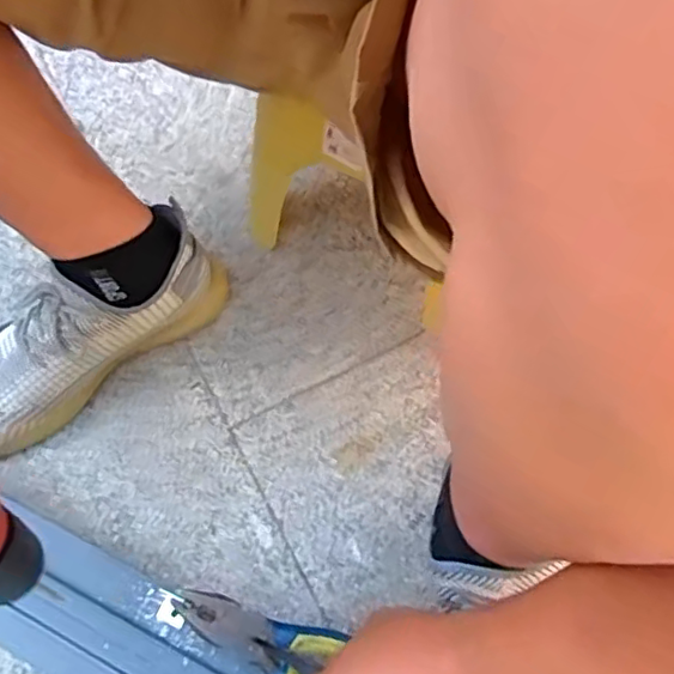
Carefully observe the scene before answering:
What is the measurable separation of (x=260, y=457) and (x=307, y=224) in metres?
0.266

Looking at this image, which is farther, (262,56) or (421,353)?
(421,353)

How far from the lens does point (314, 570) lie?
1.901ft

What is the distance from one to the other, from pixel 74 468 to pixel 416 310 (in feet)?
1.170

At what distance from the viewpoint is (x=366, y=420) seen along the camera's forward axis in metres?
0.640

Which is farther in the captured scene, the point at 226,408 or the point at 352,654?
the point at 226,408

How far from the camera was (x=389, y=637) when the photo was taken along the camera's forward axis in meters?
0.411

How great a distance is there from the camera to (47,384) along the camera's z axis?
59.3 centimetres

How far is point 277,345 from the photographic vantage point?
2.240ft

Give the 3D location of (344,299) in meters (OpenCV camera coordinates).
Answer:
(0.007, -0.038, 0.702)

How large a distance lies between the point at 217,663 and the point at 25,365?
0.978ft

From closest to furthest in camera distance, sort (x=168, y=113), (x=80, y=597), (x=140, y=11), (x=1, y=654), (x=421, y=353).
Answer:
(x=140, y=11)
(x=80, y=597)
(x=1, y=654)
(x=421, y=353)
(x=168, y=113)

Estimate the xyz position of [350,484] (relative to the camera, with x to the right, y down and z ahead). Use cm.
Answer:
(1.1, 13.0, 61.3)

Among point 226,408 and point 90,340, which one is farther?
point 226,408

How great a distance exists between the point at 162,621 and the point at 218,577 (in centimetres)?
8.6

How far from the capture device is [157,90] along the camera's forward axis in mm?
858

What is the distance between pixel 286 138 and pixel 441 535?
381 mm

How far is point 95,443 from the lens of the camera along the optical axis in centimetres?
63.6

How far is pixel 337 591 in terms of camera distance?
57.1 cm

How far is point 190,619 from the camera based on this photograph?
47.4cm

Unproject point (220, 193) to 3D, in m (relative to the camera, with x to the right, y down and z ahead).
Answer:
(-0.131, -0.162, 0.774)

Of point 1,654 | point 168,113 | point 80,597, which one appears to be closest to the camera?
point 80,597

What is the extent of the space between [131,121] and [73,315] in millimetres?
355
